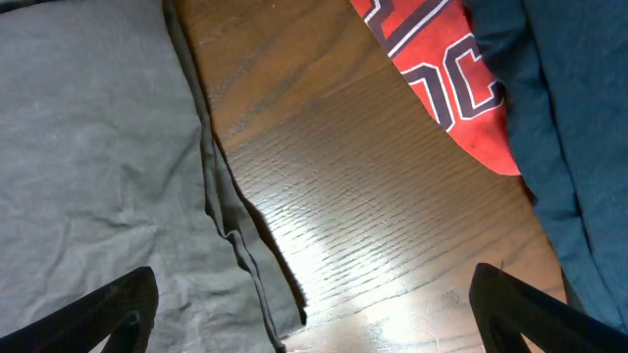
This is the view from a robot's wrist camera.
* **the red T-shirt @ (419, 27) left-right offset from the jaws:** 6 centimeters right
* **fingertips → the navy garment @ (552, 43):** 17 centimeters
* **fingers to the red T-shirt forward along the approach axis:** 13 centimeters
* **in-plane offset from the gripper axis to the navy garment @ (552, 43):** 12 centimeters right and 7 centimeters up
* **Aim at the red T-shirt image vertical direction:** up
